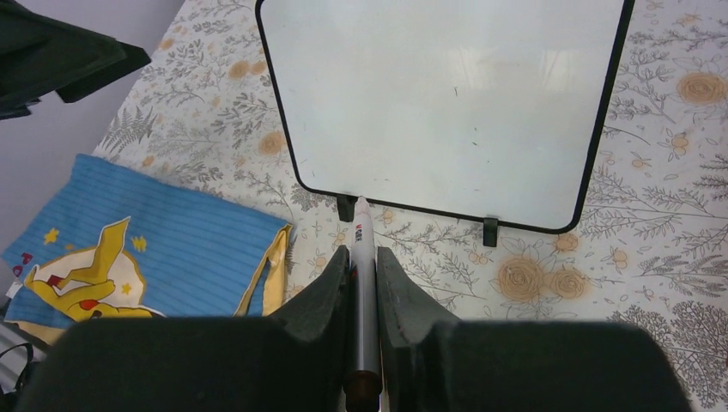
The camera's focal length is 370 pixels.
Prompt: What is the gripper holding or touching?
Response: The gripper seems to be holding a slim white marker or pen with a dark end.

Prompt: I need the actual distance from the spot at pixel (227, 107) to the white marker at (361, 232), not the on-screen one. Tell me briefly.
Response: 51 centimeters

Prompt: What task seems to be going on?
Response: Possibly writing on or wiping a whiteboard

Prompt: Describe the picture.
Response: A dark gripper with a slim white marker-like object between its fingers is over a floral-patterned surface, with a black-edged white board ahead and a blue cloth with a yellow cartoon character to the left.

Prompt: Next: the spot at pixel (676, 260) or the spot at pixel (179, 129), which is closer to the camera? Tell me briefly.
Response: The spot at pixel (676, 260) is nearer the lens.

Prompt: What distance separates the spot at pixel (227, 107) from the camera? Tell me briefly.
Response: Close to 59 centimeters.

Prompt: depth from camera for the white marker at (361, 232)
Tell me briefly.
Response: The depth is 17 centimeters.

